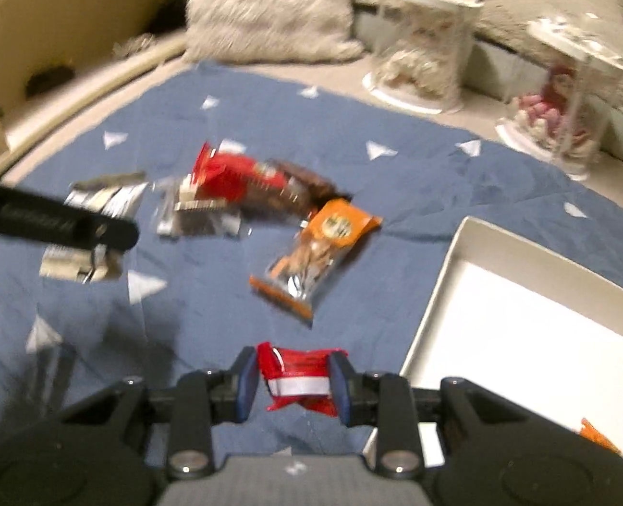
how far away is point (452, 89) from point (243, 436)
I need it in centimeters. 61 cm.
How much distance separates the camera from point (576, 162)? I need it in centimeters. 46 cm.
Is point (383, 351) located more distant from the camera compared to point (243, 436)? Yes.
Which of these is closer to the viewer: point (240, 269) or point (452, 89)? Point (240, 269).
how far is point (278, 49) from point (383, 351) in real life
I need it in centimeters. 60 cm.
